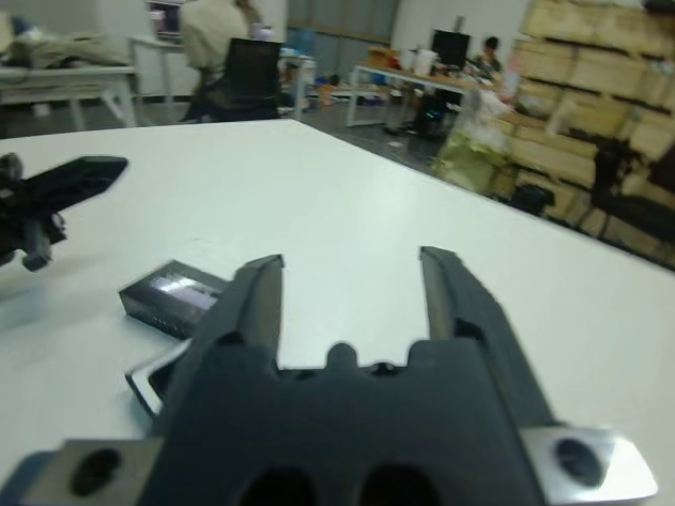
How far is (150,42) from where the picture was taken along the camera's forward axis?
2.26 m

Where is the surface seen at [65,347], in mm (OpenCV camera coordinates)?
(-199, 69, 233)

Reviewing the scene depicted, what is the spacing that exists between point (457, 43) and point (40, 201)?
3.92 meters

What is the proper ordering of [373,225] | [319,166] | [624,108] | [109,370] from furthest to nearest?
[624,108] > [319,166] > [373,225] > [109,370]

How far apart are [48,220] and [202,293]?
13.8cm

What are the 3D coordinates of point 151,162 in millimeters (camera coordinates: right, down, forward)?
(-308, -150, 548)

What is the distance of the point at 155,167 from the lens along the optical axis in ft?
1.74

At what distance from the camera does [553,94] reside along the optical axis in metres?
2.27

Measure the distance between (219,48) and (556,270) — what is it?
7.768 ft

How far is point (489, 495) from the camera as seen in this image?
3.9 centimetres

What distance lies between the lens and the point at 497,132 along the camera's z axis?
225.2cm

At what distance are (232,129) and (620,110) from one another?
96.81 inches

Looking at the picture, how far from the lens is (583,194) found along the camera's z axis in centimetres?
200.2

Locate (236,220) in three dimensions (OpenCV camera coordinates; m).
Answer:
(-0.129, -0.041, 0.417)

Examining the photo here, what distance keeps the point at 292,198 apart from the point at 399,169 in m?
0.28

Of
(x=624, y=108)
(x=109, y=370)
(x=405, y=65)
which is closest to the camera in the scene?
(x=109, y=370)

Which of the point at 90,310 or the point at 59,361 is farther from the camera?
the point at 90,310

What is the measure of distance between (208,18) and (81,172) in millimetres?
2316

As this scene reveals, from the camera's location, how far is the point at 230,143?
680mm

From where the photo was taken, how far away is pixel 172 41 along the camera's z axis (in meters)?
2.39

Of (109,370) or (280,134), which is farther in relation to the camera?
(280,134)

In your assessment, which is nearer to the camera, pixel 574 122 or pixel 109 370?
pixel 109 370

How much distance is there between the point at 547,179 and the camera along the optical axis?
2.15m
